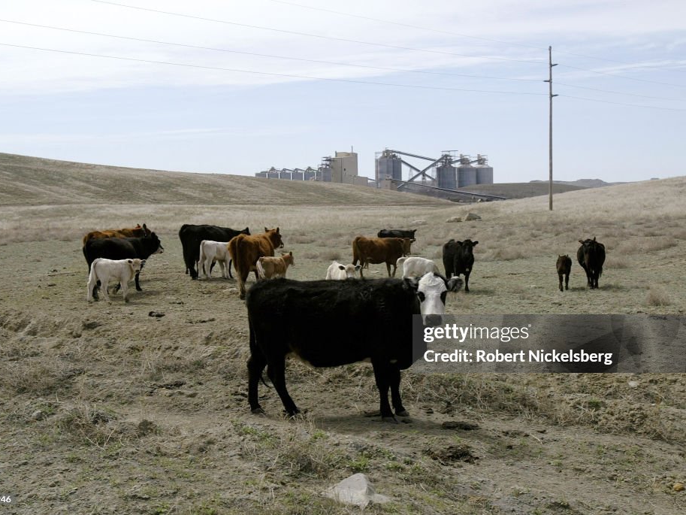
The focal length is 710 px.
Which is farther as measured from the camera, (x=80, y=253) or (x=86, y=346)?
(x=80, y=253)

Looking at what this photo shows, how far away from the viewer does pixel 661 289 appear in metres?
16.1

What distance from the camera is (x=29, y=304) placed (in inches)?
598

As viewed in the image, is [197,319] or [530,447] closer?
[530,447]

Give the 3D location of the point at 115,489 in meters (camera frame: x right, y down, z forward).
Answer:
(-1.82, 1.86, 5.64)

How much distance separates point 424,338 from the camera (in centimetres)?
802

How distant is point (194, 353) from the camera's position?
1048 cm

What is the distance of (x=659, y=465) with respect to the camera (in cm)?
694

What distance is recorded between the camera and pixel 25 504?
17.9 ft

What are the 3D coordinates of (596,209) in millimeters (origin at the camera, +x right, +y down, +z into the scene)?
(18576, -3517, 51775)

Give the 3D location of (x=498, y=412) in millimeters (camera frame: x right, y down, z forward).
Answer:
(1880, 1871, 8547)

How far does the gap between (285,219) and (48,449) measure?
49.3 m

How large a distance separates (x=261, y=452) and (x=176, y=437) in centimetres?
99

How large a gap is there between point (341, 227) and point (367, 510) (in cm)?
3865

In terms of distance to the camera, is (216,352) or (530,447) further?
(216,352)

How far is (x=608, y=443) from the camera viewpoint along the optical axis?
24.5 feet

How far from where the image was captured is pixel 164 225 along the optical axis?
48.6 metres

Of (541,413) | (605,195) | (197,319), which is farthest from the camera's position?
(605,195)

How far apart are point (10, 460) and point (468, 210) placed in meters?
54.2

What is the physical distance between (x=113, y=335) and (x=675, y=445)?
871cm

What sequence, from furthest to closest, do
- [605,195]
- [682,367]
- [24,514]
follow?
[605,195] → [682,367] → [24,514]

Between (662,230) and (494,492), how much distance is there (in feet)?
94.5

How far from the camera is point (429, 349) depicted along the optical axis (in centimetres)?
874
